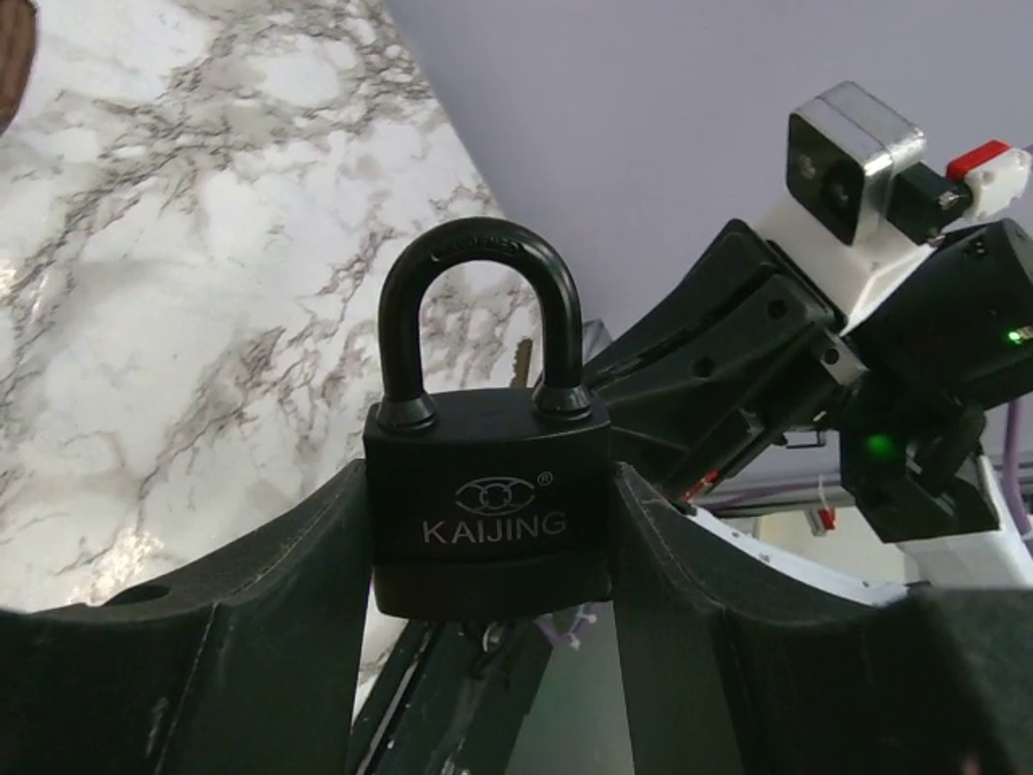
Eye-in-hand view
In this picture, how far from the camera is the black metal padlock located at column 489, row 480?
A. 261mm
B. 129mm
B.
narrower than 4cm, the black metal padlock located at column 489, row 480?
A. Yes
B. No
B.
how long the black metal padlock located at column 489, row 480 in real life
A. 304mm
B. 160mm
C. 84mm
C.
